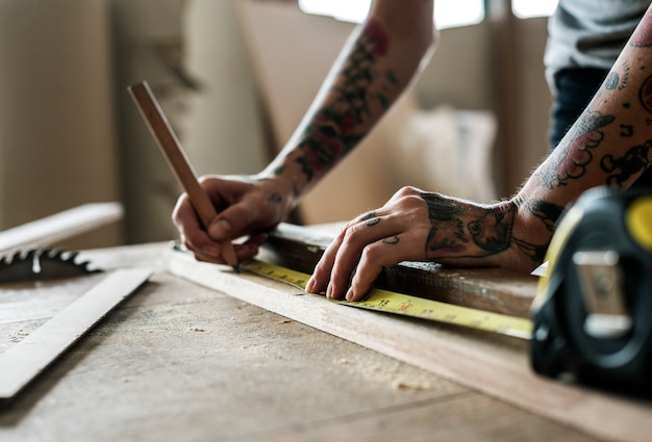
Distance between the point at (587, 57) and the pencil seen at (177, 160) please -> 39.3 centimetres.
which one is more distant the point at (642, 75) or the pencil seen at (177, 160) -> The pencil seen at (177, 160).
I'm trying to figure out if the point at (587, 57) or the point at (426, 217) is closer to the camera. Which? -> The point at (426, 217).
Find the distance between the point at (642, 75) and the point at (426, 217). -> 16.6 centimetres.
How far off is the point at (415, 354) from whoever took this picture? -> 64.3 centimetres.
